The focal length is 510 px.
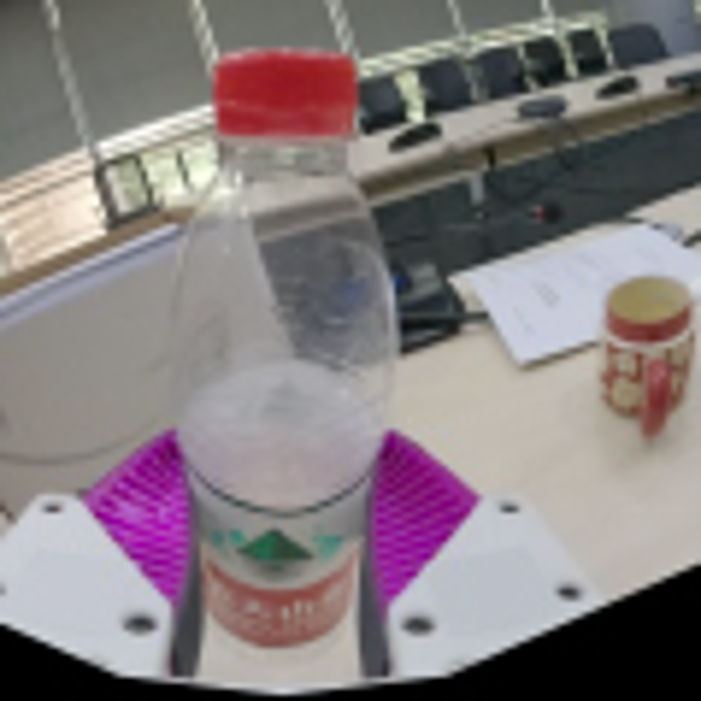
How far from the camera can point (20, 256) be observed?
4499 millimetres

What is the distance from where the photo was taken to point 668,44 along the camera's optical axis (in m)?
3.126

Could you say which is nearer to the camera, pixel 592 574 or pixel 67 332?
pixel 592 574

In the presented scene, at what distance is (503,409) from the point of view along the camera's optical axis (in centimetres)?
45.8

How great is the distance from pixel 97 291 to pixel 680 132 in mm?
2702

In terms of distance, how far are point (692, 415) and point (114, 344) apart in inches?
18.92

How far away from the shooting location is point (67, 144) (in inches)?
163.73

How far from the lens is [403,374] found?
552mm

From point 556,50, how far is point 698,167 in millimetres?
3712

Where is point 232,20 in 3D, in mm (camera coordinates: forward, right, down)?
(4072, -1082, -3101)

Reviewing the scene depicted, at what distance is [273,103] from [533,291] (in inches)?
22.07

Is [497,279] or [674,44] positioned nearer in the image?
[497,279]

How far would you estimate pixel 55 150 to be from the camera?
13.618 ft

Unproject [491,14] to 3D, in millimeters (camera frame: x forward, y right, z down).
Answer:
(4714, 1725, -3606)

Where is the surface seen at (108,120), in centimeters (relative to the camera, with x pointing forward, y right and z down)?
(417.7, -231.2, -212.9)

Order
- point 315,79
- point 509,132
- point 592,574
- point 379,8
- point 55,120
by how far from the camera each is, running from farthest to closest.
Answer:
1. point 379,8
2. point 55,120
3. point 509,132
4. point 592,574
5. point 315,79

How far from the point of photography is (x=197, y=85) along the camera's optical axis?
167.69 inches

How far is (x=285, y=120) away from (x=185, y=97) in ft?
16.527

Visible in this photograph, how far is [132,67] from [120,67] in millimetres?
120

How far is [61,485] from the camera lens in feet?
1.273

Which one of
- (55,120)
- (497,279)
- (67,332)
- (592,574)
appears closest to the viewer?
(592,574)

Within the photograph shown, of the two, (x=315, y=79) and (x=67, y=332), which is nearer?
(x=315, y=79)

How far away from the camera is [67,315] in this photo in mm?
355
